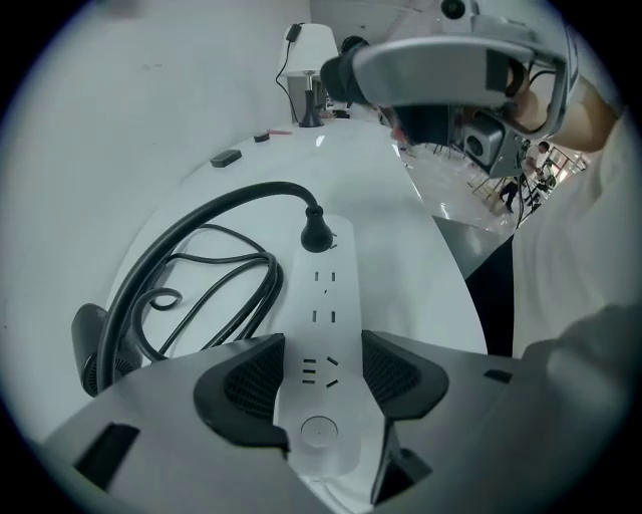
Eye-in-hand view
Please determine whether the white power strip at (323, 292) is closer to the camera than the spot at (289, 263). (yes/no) yes
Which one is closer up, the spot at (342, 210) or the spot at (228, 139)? the spot at (342, 210)
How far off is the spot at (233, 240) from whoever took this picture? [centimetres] 17.3 cm
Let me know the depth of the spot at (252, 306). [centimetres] 12.1 cm
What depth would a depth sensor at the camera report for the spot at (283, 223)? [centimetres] 18.6 cm
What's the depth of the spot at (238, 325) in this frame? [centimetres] 12.1 cm
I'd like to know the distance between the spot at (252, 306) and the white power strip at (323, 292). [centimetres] 6.4 cm
